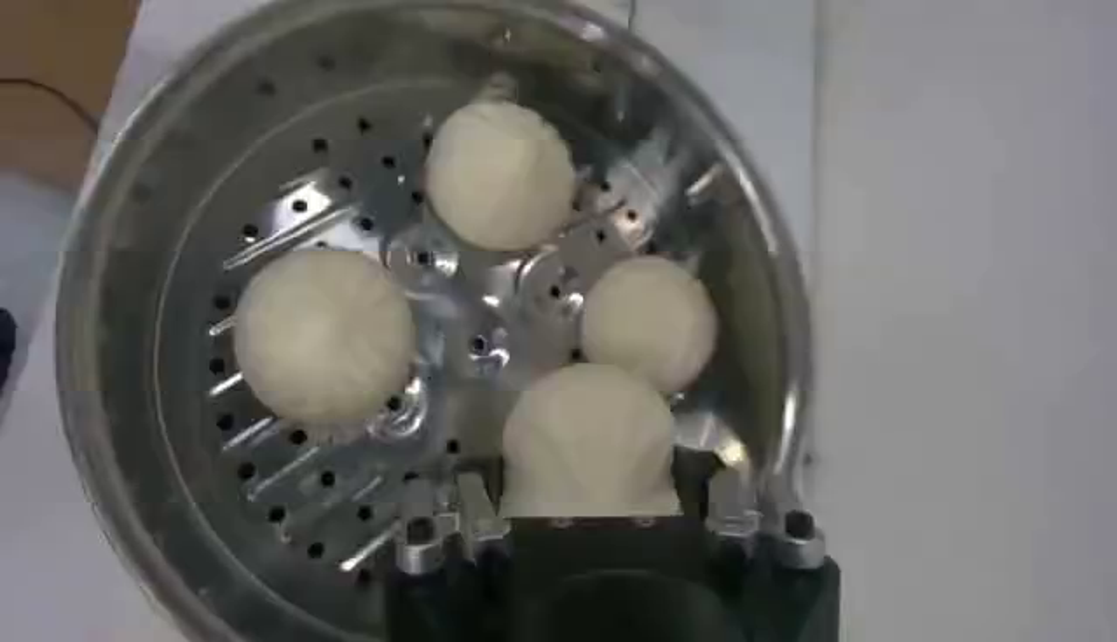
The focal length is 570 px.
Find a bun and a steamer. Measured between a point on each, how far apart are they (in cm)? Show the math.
Bun: pixel (648, 321), depth ≈ 27.8 cm
Steamer: pixel (121, 262), depth ≈ 20.1 cm
Offset in the image plane ≈ 20.1 cm
Depth offset = 27.8 - 20.1 = 7.7 cm
Total distance = √(offset in the image plane² + depth offset²) = √(20.1² + 7.7²) = 21.5 cm
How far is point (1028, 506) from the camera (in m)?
0.359
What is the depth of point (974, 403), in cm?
40.6
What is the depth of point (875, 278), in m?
0.511
